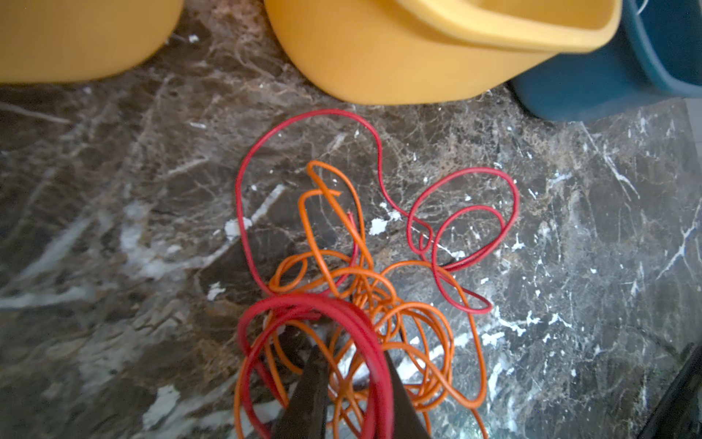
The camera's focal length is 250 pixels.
- In the wrist cam view, is the blue bin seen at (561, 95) up or down from where the gripper points, and by how much (cm)? Digits only. Count up as positive.
= 8.4
- Lateral shift needed to align the end effector with the blue bin (cm)? Digits only. Use signs: + is right.
= 14.1
- Given the gripper's current pointing direction, how far ahead of the fingertips is the blue bin (cm)? Digits only.
= 11.3
